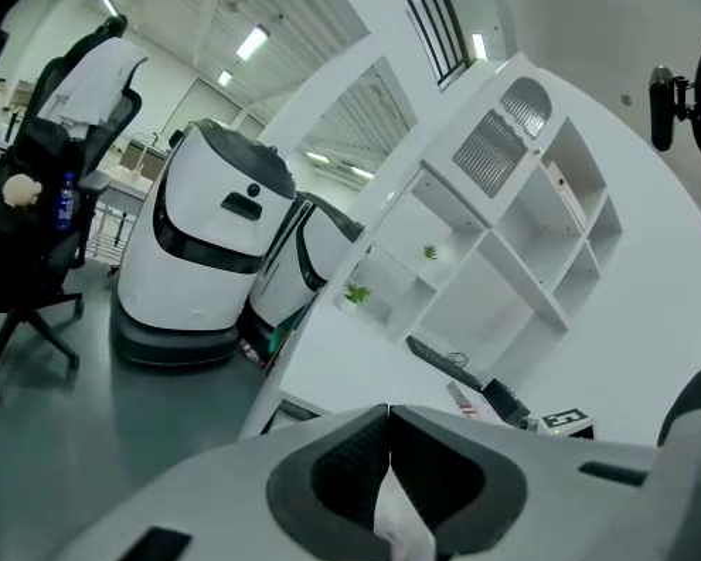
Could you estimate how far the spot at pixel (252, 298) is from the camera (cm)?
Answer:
Estimated at 134.1 cm.
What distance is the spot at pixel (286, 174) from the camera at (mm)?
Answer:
Approximately 868 mm.
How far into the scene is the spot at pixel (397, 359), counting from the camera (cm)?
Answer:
About 59.5 cm from the camera.
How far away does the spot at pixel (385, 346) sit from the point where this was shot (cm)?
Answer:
Approximately 63.3 cm.
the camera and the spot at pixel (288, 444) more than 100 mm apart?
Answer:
No.
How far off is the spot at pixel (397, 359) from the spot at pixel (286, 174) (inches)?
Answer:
The distance is about 33.1 in.
